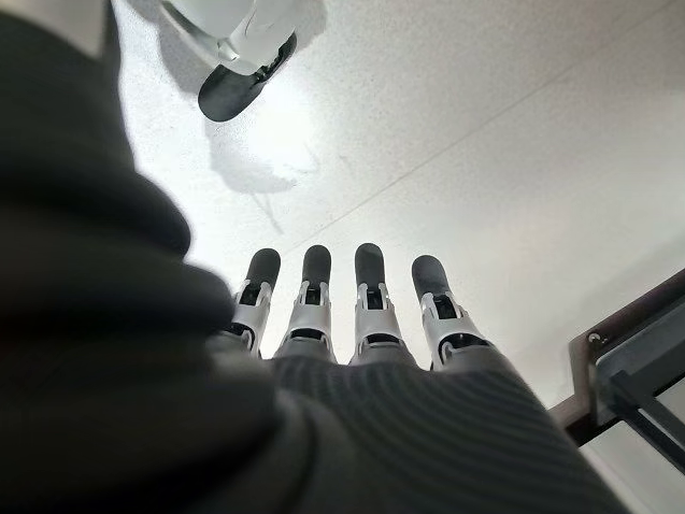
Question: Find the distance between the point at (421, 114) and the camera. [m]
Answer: ~0.617 meters

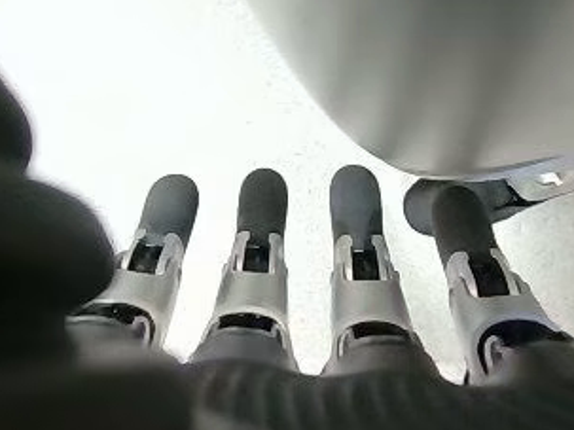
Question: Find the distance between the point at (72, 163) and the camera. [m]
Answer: ~0.686 meters

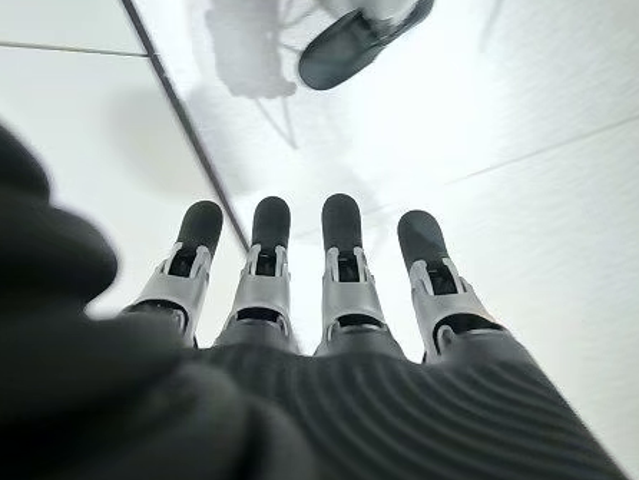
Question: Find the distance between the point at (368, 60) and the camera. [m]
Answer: ~0.513 meters

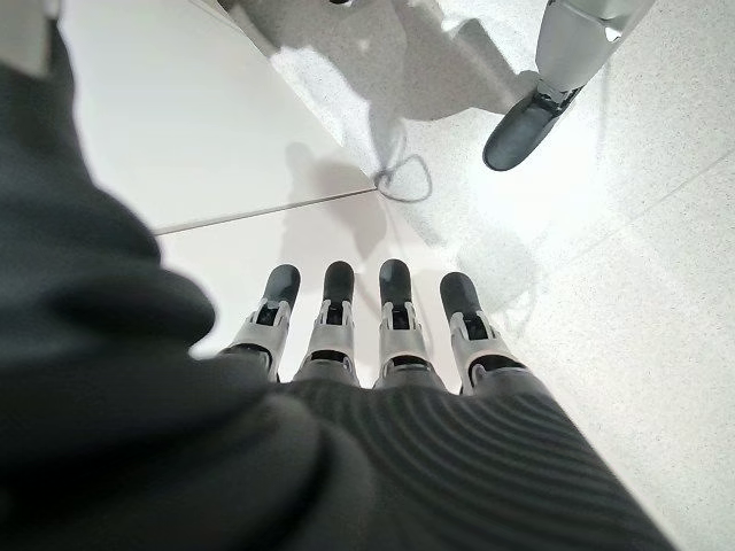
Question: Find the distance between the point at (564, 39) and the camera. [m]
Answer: ~0.331 meters

